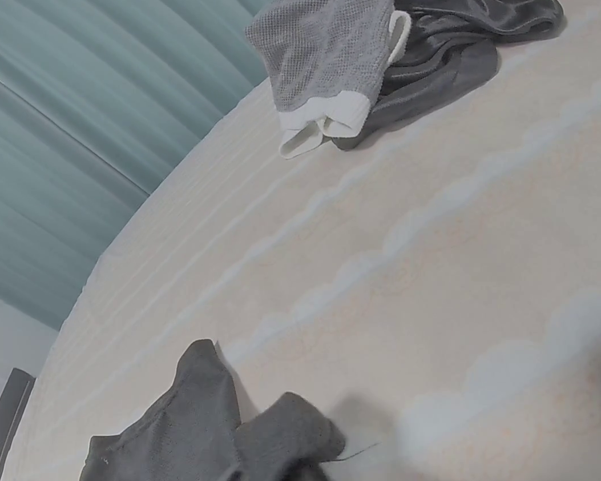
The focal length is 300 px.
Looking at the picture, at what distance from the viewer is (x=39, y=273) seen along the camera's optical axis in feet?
5.421

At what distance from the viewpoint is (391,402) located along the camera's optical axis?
89 millimetres

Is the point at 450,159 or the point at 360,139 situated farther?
the point at 360,139

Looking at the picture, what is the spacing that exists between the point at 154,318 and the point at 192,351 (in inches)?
5.57

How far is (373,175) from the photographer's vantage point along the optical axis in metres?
0.187

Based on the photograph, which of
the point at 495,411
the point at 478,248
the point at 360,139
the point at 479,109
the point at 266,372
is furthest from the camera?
the point at 360,139

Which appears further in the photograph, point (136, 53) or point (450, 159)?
point (136, 53)

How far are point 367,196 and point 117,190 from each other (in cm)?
170.0

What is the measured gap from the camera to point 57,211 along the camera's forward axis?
1468 millimetres

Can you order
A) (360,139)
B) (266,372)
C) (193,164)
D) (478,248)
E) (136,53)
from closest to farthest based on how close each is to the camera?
(478,248) → (266,372) → (360,139) → (193,164) → (136,53)

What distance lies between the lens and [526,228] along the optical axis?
10.0cm

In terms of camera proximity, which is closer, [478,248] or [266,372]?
[478,248]

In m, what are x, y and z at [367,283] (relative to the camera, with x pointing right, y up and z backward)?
(0.031, -0.019, -0.133)

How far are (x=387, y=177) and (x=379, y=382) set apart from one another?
12.1 cm

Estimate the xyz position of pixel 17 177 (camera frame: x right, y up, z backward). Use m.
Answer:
(-1.626, 0.469, -1.307)

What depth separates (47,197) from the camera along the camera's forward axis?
4.643ft

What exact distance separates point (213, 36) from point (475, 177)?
1482mm

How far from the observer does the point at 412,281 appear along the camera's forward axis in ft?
0.389

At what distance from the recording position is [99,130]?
1.316 meters

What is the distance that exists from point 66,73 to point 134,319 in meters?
1.547

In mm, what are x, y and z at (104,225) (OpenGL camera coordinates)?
(-1174, 138, -1581)

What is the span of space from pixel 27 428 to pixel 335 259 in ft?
3.124

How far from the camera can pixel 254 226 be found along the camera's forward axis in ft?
0.822
